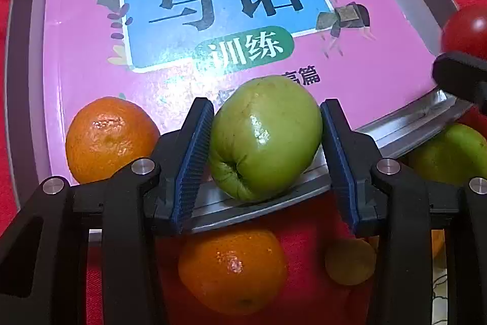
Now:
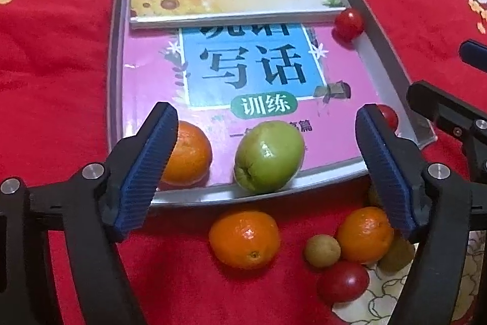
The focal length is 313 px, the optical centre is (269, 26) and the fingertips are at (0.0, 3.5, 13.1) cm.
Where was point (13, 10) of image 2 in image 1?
out of view
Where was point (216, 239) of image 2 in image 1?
[187, 279]
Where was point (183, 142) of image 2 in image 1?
[107, 134]
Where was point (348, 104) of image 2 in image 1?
[367, 35]
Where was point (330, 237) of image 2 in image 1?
[362, 241]
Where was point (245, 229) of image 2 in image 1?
[231, 263]
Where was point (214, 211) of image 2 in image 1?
[184, 240]
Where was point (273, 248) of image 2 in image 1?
[273, 287]
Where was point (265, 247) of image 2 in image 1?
[261, 287]
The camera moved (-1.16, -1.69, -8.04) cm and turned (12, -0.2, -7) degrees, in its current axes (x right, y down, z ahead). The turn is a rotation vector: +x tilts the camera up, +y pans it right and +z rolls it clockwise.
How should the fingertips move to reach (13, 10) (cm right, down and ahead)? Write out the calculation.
Same point in image 1: out of view, so can't triangulate
Depth by eye ≈ 20.5 cm
Right of the camera ≈ -22.3 cm
Down from the camera ≈ -1.4 cm
From the fingertips = (right, down, depth) − fingertips = (-22.3, -1.4, 20.5) − (0.0, 3.5, 13.1) = (-22.3, -4.9, 7.4) cm
Is that point where the fingertips would close? no
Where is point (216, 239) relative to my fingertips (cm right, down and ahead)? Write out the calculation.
Same point in image 1: (187, 279)
Lens distortion: too large to triangulate
Depth by eye ≈ 14.3 cm
Right of the camera ≈ -2.9 cm
Down from the camera ≈ 11.9 cm
From the fingertips = (right, down, depth) − fingertips = (-2.9, 11.9, 14.3) − (0.0, 3.5, 13.1) = (-2.9, 8.4, 1.2) cm
Is that point where the fingertips would close? no
